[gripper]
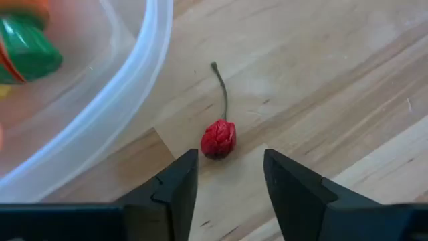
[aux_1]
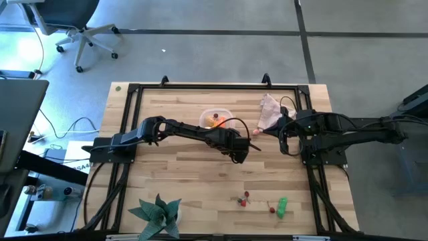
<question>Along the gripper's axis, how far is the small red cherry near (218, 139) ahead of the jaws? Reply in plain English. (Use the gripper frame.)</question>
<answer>1.1 cm in the pointing direction.</answer>
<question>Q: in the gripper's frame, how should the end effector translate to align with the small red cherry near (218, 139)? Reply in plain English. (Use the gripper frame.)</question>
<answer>0.8 cm to the left and 0.7 cm up, then it's aligned.</answer>
